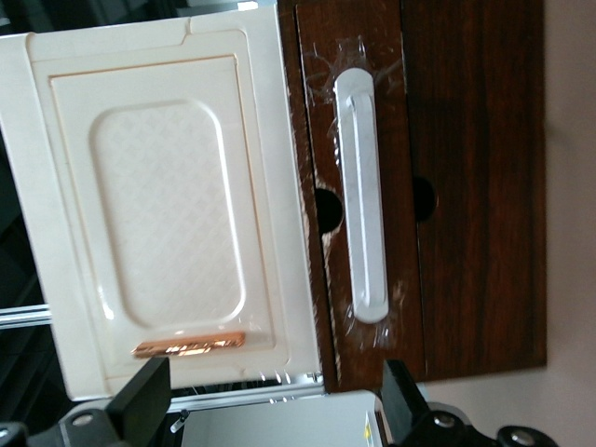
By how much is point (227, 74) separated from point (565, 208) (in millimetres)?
304

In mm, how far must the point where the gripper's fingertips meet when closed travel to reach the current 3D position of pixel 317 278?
170

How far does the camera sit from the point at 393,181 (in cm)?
31.2

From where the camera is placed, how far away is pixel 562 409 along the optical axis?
0.327 m

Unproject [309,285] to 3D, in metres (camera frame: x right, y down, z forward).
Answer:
(0.009, 0.054, 0.345)

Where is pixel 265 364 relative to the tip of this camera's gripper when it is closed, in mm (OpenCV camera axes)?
(-23, 86, 204)

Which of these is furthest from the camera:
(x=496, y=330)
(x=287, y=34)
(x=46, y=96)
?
(x=496, y=330)

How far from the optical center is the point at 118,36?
30.0 cm

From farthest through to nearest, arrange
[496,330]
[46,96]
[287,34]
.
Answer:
[496,330]
[46,96]
[287,34]

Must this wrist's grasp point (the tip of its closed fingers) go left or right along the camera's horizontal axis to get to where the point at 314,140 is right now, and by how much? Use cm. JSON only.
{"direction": "right", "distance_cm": 2.3}

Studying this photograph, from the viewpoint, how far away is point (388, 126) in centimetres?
30.2

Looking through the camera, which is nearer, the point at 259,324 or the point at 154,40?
the point at 154,40

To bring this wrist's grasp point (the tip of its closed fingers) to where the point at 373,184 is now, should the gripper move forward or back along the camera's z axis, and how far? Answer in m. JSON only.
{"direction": "forward", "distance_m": 0.134}

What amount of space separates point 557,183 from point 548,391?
0.202 meters

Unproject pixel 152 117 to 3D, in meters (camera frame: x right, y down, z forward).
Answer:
(-0.131, -0.098, 0.318)

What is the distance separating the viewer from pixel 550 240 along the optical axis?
0.318 metres

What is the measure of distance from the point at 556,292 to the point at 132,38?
1.406 ft

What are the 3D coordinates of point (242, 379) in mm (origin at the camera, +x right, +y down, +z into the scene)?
(-60, 155, 371)

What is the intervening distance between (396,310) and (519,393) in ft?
0.636

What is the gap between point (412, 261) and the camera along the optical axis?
328 millimetres

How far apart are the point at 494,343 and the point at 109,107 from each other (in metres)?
0.417

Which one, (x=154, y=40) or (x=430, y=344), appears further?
(x=430, y=344)

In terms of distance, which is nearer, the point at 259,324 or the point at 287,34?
the point at 287,34

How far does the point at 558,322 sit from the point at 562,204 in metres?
0.108

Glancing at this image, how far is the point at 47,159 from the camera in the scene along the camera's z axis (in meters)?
0.321

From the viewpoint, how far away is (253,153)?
32.3 centimetres

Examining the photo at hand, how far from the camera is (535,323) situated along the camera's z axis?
0.344 m
